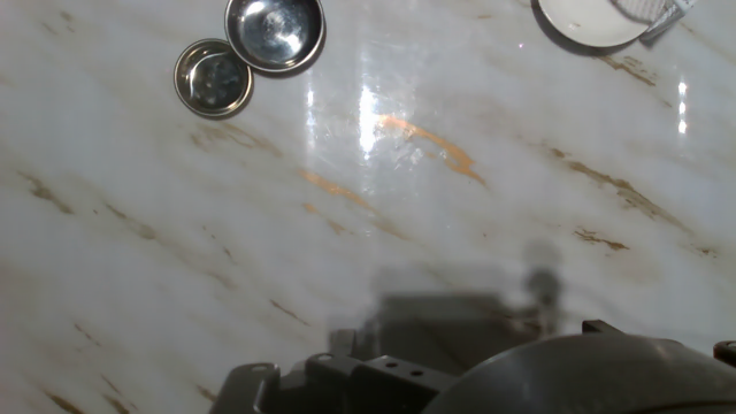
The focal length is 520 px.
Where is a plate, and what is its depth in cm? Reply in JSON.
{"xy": [589, 21], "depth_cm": 42.2}
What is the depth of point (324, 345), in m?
0.427
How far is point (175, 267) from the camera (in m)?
0.426
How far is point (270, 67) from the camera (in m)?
0.414
